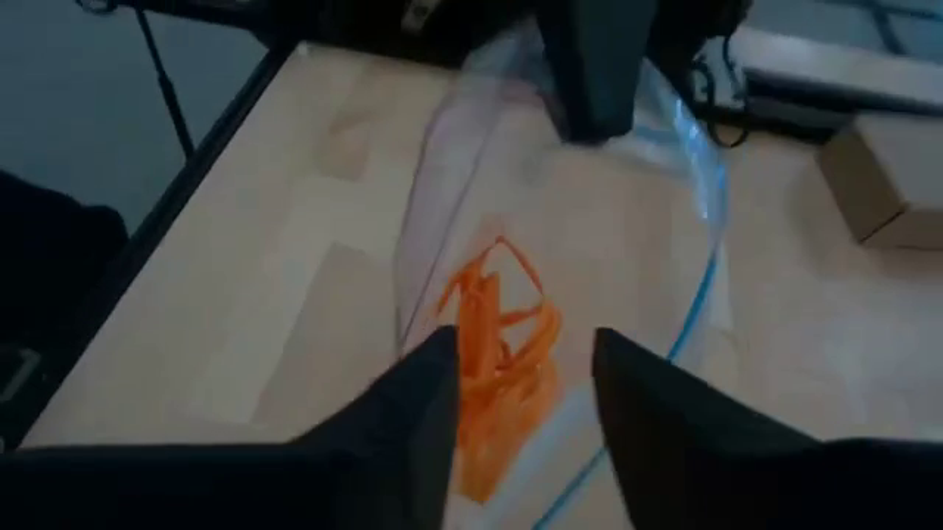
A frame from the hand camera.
- Work out how much the end effector should move sideways and vertically to point at the small tan cardboard box at (881, 156). Measure in centimetres. No need to be exact. Tell me briefly.
- I'd say 32cm to the right and 0cm up.
- How far must you still advance to be level with the small tan cardboard box at (881, 156) in centimetres? No need to be exact. Tell me briefly.
- Estimated 30cm.
